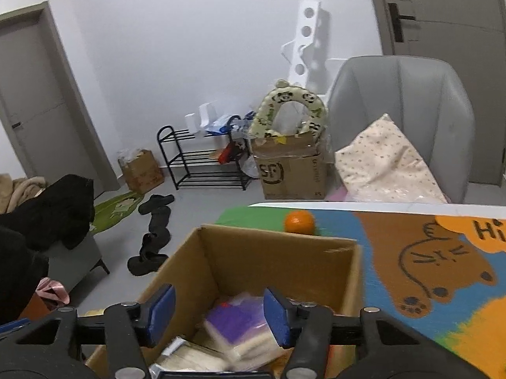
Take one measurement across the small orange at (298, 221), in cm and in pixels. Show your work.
Physical size ≈ 4.2 cm
Edges: (284, 220), (315, 223)
Apparent size = sqrt((315 - 284)^2 + (223 - 220)^2) = 31 px
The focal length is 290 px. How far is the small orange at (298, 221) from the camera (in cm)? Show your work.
Depth = focal length * physical size / apparent size = 290 * 4.2 / 31 = 39.3 cm
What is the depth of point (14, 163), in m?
1.853
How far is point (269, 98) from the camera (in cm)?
138.7
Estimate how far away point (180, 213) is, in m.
2.034
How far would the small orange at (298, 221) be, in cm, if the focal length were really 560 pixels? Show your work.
Depth = focal length * physical size / apparent size = 560 * 4.2 / 31 = 75.9 cm
